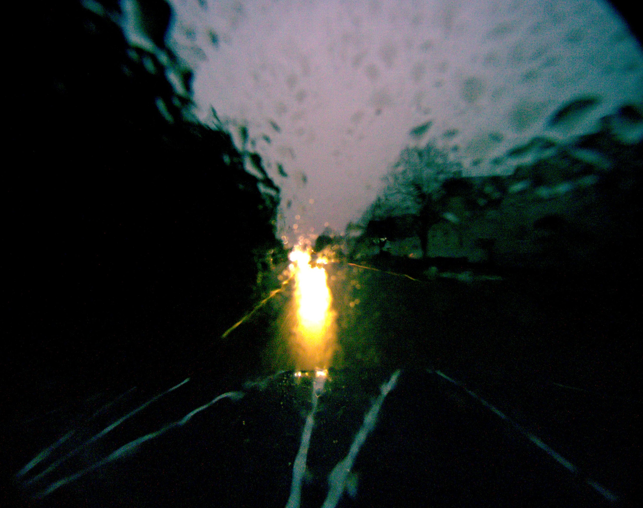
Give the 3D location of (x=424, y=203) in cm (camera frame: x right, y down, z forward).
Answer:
(909, -475, 2014)

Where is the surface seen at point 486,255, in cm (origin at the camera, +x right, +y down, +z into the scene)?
(1578, -6, 2172)

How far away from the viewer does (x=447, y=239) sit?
2722cm

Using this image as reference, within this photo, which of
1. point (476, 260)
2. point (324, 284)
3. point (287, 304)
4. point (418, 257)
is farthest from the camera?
point (418, 257)

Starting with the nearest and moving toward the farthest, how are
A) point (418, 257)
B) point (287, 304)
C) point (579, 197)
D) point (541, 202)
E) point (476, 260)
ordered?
point (287, 304) < point (579, 197) < point (541, 202) < point (476, 260) < point (418, 257)

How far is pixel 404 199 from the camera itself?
21.4 metres

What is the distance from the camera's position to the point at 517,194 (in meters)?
17.7

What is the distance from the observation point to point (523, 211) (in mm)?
17125

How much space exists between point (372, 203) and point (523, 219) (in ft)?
54.6

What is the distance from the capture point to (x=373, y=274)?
54.8ft

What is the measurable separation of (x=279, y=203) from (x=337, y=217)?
29337 mm

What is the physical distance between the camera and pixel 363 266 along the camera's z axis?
87.7ft

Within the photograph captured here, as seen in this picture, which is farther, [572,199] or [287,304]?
[572,199]

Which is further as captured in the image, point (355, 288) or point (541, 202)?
point (541, 202)

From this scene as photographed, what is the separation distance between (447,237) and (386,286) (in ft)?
66.9

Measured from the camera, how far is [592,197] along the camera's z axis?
12.8m

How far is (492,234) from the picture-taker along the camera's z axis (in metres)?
24.3

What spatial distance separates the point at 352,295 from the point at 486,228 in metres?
23.0

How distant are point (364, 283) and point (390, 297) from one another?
3916 mm

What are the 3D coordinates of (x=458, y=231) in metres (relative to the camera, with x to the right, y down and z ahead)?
(14.72, -2.72, 24.54)

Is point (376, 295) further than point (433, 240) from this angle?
No

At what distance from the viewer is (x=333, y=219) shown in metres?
44.7

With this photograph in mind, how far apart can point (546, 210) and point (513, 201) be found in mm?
2863
